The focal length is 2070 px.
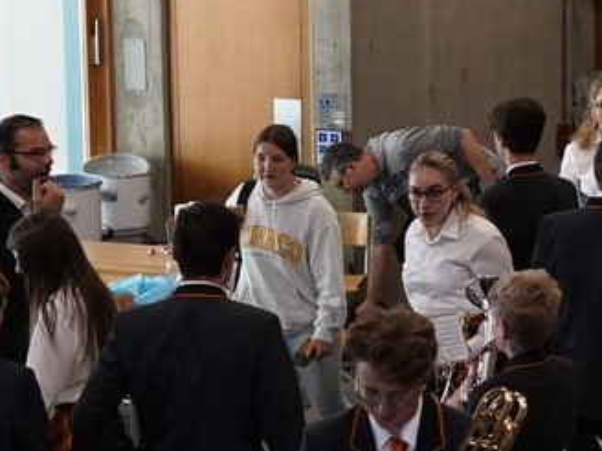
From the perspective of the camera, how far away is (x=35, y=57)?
10.7m

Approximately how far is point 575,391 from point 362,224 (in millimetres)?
4021

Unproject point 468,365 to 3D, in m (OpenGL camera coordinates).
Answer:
(0.56, -0.46, -6.82)

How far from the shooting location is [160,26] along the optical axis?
11.0 m

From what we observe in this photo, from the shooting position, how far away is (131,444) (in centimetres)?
557

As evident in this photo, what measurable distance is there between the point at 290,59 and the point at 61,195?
3.69 metres

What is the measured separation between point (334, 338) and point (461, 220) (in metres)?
0.77

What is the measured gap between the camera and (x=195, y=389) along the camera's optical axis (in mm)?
5399

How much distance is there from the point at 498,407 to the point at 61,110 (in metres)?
6.41

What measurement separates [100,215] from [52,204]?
3.24 metres

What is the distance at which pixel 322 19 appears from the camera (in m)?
10.6

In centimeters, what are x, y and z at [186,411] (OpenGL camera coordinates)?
(-30, -49, -542)

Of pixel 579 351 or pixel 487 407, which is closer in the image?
pixel 487 407

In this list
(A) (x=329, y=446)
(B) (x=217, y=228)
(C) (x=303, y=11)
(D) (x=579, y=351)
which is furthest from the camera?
(C) (x=303, y=11)

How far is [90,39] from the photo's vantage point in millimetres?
10963

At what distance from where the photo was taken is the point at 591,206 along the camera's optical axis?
678 centimetres

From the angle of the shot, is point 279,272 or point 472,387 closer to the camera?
point 472,387

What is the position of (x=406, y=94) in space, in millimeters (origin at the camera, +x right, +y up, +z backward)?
(559, 695, -10959)

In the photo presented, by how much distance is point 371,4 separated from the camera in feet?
35.0

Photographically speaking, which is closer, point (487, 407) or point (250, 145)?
point (487, 407)

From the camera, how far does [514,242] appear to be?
7.90m

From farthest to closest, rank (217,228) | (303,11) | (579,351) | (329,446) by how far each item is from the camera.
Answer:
(303,11) > (579,351) > (217,228) > (329,446)

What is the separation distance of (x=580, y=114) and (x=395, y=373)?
7752 mm
